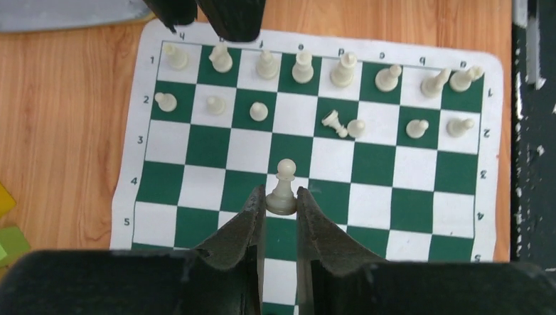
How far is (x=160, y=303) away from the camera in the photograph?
31 millimetres

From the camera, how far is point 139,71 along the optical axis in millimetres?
284

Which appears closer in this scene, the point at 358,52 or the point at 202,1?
the point at 202,1

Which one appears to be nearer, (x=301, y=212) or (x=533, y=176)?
(x=301, y=212)

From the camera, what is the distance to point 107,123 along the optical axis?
283mm

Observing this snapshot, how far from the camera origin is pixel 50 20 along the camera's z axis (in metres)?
0.290

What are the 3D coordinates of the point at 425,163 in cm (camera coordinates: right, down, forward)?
(13.1, 0.6, 26.9)

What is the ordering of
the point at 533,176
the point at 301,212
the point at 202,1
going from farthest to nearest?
the point at 533,176
the point at 301,212
the point at 202,1

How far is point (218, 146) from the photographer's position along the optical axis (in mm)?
276

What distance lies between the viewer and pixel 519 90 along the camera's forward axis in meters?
0.274

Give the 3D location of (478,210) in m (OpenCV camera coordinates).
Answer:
(0.177, 0.047, 0.264)

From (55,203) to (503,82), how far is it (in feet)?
1.377

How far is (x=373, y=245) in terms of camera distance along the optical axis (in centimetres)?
26.4

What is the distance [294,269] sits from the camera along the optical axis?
0.265 meters

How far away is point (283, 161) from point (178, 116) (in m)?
0.170

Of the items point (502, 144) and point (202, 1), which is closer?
point (202, 1)

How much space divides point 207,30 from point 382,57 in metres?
0.163

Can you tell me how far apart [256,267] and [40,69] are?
1.068 ft

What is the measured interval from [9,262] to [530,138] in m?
0.475

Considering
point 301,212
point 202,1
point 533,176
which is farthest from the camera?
point 533,176

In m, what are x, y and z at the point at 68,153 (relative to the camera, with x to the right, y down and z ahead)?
(-0.190, -0.003, 0.281)

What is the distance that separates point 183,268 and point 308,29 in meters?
0.285

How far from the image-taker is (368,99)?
0.902 ft
